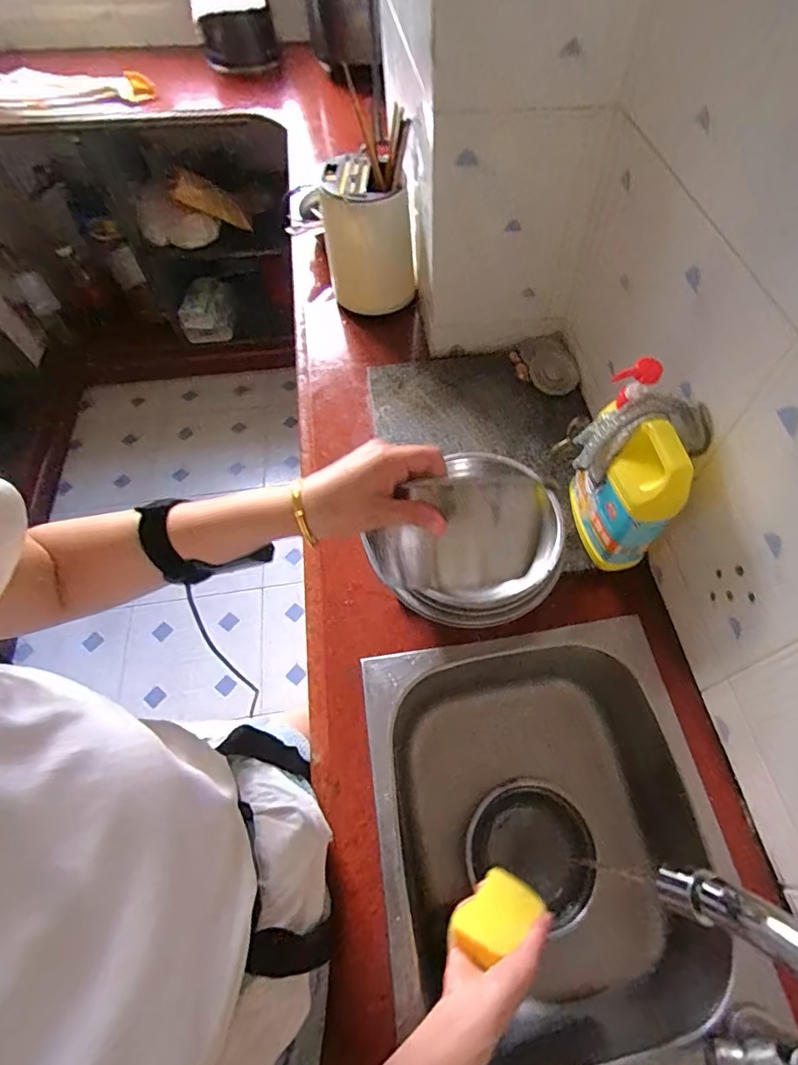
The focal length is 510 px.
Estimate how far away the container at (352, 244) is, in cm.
87.3
